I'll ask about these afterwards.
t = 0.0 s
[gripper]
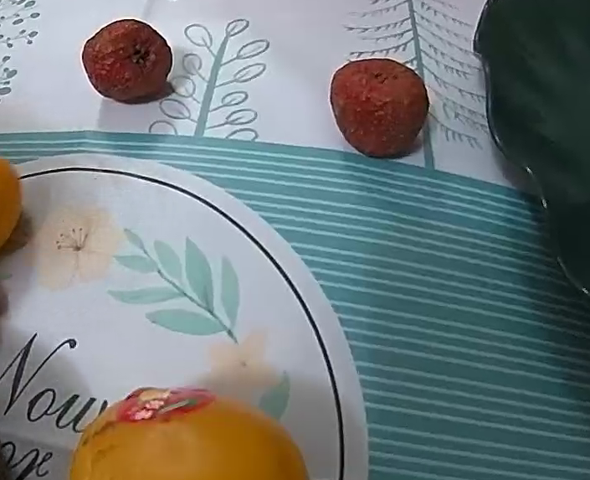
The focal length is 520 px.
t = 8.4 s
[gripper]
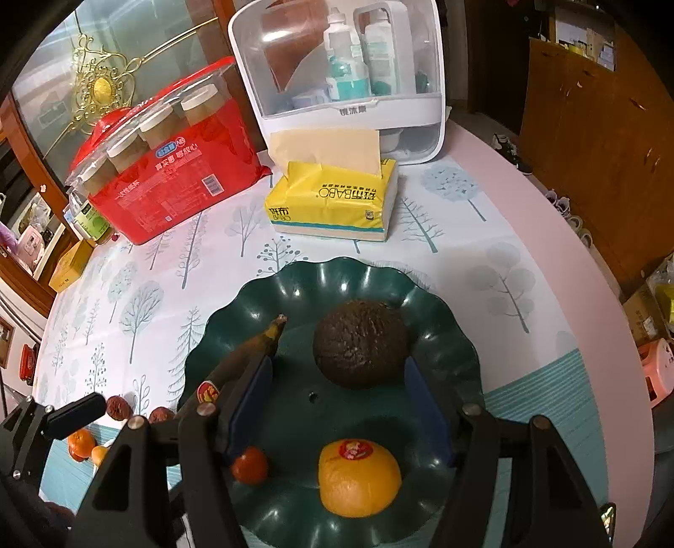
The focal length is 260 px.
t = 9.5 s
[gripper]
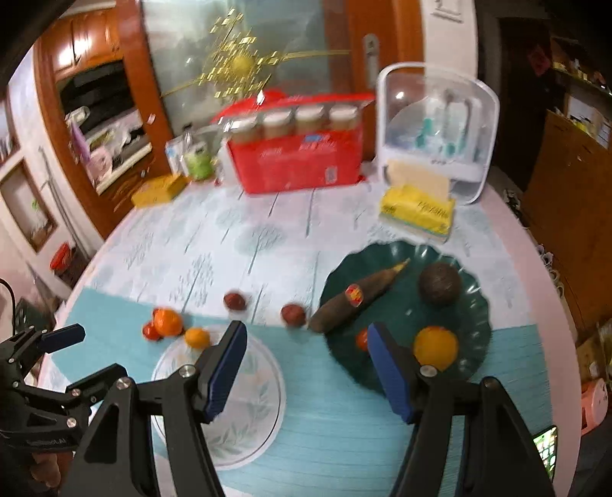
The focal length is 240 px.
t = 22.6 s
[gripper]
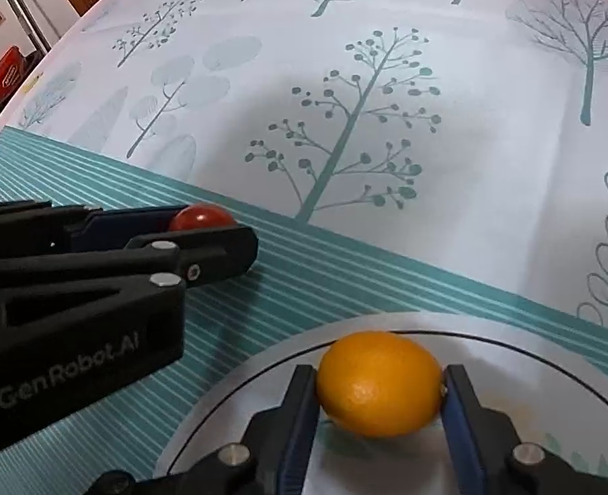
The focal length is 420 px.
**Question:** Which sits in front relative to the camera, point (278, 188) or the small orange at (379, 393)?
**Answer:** the small orange at (379, 393)

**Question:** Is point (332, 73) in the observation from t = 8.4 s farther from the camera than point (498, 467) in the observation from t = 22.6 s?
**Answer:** yes

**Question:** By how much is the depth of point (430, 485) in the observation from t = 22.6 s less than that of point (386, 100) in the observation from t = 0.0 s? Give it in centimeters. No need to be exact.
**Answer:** 5 centimeters

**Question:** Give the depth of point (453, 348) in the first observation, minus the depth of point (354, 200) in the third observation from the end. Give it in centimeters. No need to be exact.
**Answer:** -9 centimeters

